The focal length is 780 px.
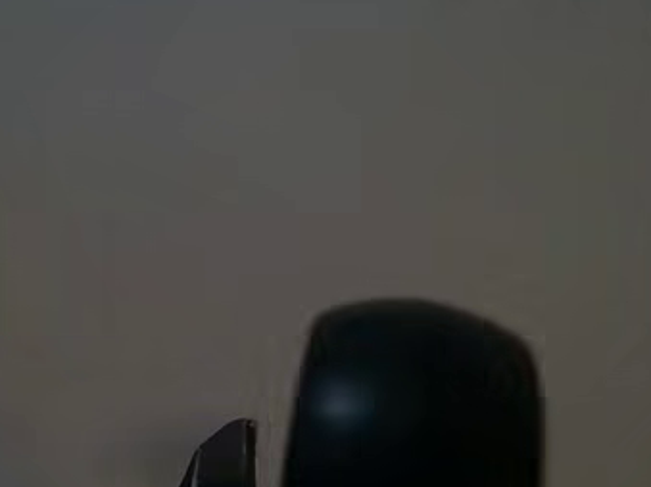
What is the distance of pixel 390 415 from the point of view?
69mm

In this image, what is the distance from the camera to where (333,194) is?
12.36 inches

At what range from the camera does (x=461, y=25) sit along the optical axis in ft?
0.852

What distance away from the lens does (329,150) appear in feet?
1.007

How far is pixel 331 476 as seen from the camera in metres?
0.072
